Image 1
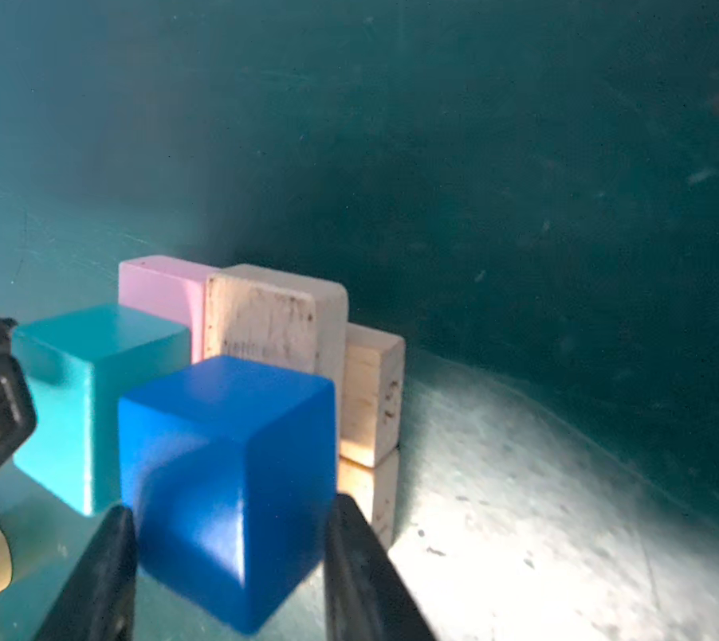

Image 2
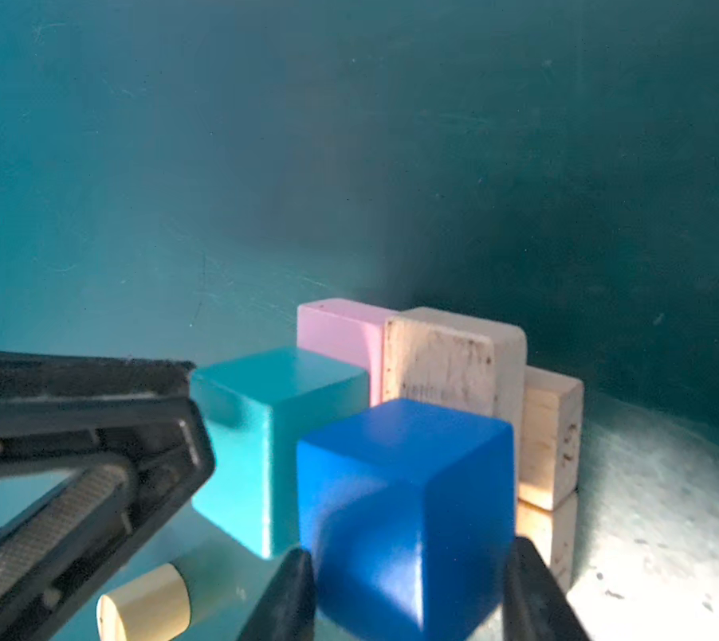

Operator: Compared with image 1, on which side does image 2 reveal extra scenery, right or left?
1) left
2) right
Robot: 1) left
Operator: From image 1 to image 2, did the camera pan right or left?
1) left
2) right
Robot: 1) left
